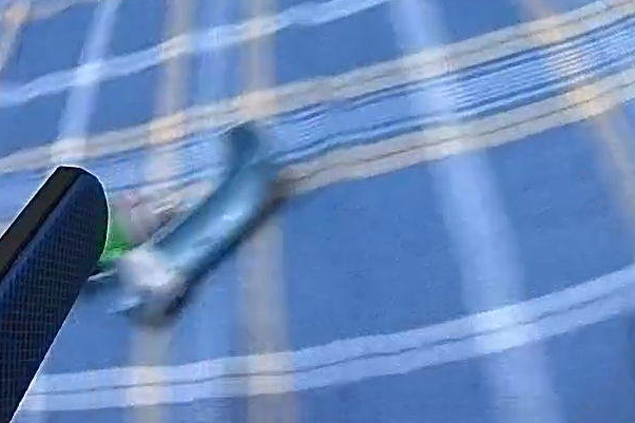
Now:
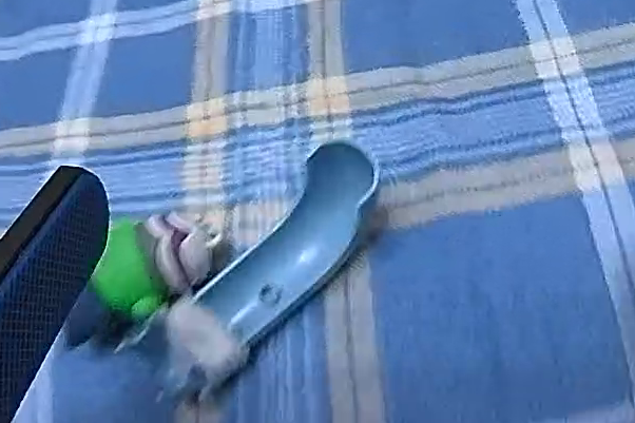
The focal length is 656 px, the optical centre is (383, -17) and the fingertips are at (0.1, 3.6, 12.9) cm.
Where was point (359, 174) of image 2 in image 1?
[273, 157]
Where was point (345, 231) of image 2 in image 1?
[261, 197]
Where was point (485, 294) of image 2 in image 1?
[364, 236]
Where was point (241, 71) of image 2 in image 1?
[192, 93]
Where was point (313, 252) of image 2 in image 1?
[237, 213]
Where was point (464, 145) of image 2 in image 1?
[354, 130]
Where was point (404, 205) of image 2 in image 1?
[306, 176]
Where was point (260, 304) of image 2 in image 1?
[197, 250]
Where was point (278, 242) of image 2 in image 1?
[211, 207]
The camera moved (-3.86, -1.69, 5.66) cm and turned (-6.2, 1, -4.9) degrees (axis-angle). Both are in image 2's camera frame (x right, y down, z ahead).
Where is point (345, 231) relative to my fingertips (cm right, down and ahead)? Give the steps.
Match in image 1: (261, 197)
Lens distortion: large, but it has little effect on this depth
Without the rotation = (261, 197) rotated by (6.2, -1, 4.9) degrees = (238, 110)
Shift in y = 110 - 231 = -121 px
Pixels from centre = 110 - (-17) = 127 px
Depth = (focal length * move down - pixels from centre * move ahead) / shift = (656 * (-1.69) - 127 * 5.66) / (-121) = (-1108.64 - 718.82) / (-121) = -1827.46 / (-121) = 15.1 cm
Right of the camera: about -0.9 cm
Down from the camera: about 6.0 cm
From the fingertips = (right, down, depth) - fingertips = (-0.9, 6.0, 15.1) - (0.1, 3.6, 12.9) = (-1.0, 2.4, 2.2) cm
Between the fingers? no
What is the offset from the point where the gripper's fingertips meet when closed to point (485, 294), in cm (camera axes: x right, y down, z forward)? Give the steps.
Match in image 1: (364, 236)
Lens distortion: too large to triangulate
Depth: about 13.6 cm
Right of the camera: about 2.3 cm
Down from the camera: about 7.1 cm
From the fingertips = (right, down, depth) - fingertips = (2.3, 7.1, 13.6) - (0.1, 3.6, 12.9) = (2.2, 3.5, 0.7) cm
Between the fingers? no
